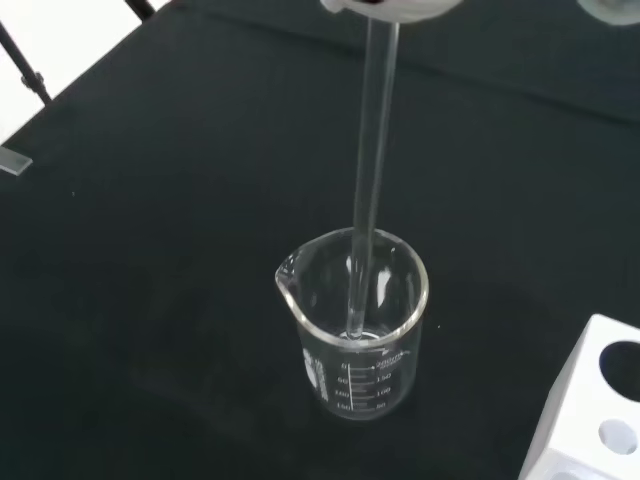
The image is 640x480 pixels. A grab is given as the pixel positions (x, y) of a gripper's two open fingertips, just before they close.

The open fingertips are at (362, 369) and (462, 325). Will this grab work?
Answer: No

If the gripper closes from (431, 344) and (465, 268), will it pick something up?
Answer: No

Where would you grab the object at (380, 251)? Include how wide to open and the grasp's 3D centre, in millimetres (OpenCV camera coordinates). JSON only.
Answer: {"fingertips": [[259, 252], [423, 234]], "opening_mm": 82, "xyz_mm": [9, 1, 302]}

